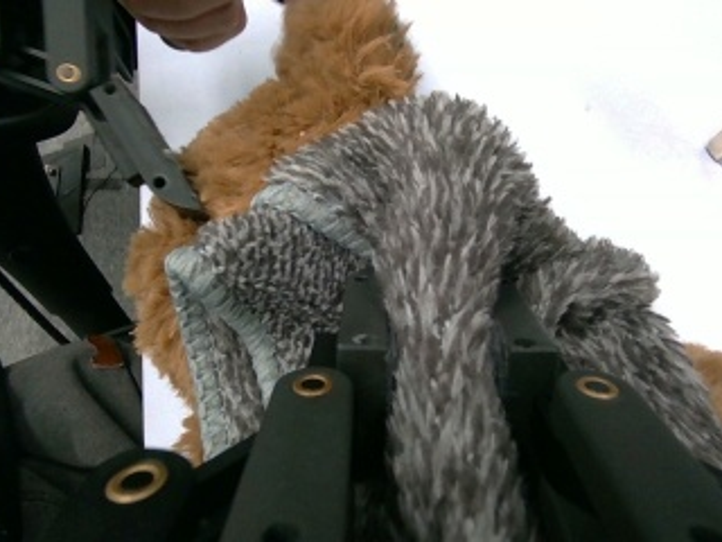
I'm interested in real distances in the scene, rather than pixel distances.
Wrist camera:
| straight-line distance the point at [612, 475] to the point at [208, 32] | 206 millimeters. |
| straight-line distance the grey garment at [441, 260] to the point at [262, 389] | 51 millimeters. |
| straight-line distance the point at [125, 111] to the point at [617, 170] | 219 millimeters. |
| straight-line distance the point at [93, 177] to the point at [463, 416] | 1400 millimeters. |
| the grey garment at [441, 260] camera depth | 90 millimeters. |
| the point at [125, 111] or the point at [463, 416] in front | The point at [463, 416]. |
